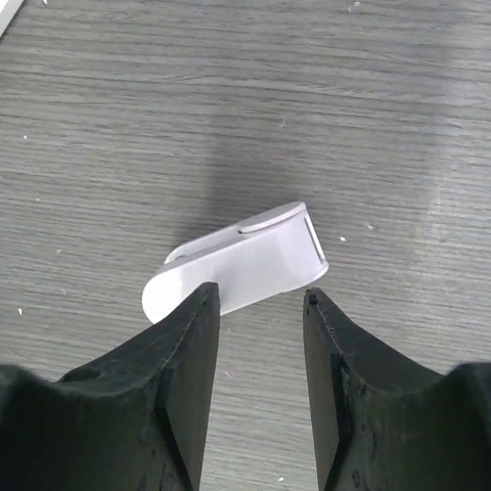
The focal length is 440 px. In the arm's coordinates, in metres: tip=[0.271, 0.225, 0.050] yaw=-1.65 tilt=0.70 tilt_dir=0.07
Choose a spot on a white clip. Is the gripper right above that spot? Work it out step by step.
White clip: at (261, 258)
Going straight down, the gripper lands at: (262, 291)
Gap right in the image ≈ 0.000 m
Gap up in the image ≈ 0.012 m
Image right, in the arm's axes = (cos(yaw), sin(yaw)) = (cos(-1.65), sin(-1.65)) = (-0.079, -0.997)
Image up, in the arm's axes = (-sin(yaw), cos(yaw)) = (0.997, -0.079)
Move = gap right * image right + gap up * image up = 0.000 * (-0.079, -0.997) + 0.012 * (0.997, -0.079) = (0.012, -0.001) m
New position = tip + move = (0.271, 0.225) + (0.012, -0.001) = (0.283, 0.224) m
Length of the move = sqrt(0.012^2 + (-0.001)^2) = 0.012 m
Lined up (within 0.02 m)? 0.012 < 0.02, so yes
